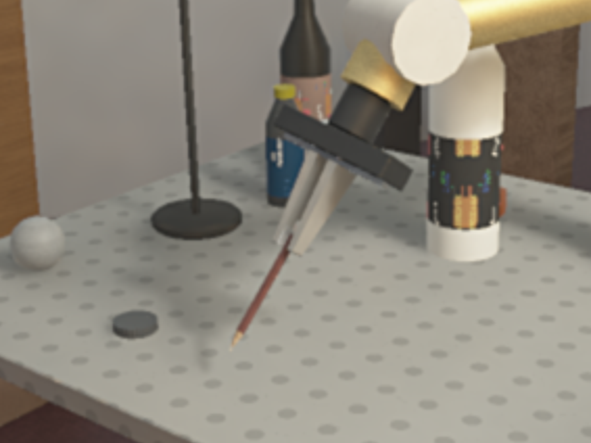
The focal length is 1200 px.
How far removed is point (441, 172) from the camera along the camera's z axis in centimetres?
144.7

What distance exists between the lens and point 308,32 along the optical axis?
5.641 ft

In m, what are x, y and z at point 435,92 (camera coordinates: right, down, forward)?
(0.166, -0.153, 1.424)

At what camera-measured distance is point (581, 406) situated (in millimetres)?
1142

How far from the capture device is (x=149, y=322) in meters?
1.30

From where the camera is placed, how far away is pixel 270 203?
1.67m

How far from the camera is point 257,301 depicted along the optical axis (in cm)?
117.2

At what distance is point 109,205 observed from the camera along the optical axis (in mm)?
1678

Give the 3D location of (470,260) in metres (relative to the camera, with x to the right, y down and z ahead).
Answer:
(0.213, 0.046, 1.473)

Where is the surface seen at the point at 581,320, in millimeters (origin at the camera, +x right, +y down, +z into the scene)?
(309, 106, 1314)

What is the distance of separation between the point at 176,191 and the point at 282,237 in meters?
0.58

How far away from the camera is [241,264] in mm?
1474

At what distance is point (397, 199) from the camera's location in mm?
1685
